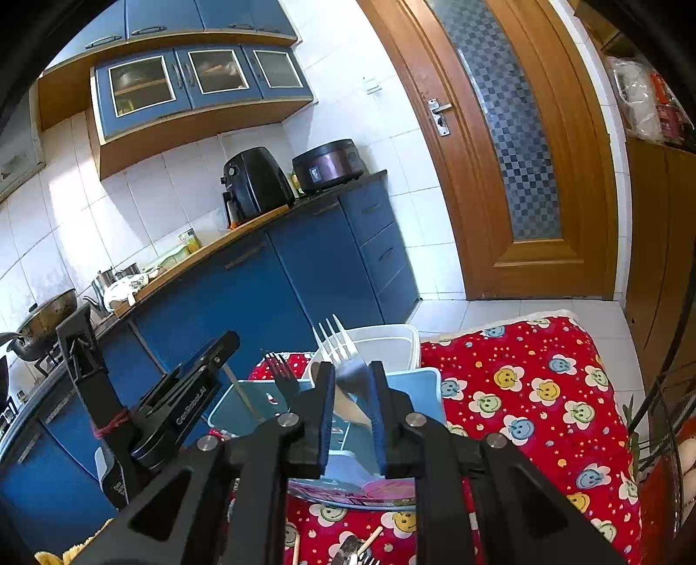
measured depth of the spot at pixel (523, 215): 97 cm
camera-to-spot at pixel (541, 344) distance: 28 cm
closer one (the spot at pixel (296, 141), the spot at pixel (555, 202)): the spot at pixel (555, 202)
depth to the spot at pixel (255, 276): 73 cm
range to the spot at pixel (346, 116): 114 cm
